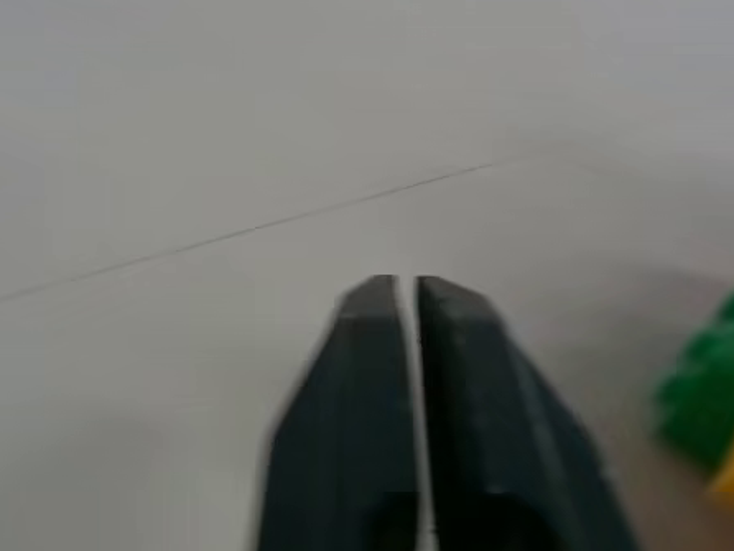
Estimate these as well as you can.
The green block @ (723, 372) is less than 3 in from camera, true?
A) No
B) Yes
A

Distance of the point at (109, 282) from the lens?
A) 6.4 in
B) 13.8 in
A

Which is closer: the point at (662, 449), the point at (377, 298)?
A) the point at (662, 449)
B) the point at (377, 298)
B

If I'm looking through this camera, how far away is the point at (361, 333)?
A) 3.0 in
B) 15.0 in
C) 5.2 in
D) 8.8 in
A

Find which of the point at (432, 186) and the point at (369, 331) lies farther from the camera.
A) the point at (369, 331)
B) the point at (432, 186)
B

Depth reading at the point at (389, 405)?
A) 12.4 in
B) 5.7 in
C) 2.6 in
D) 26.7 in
C

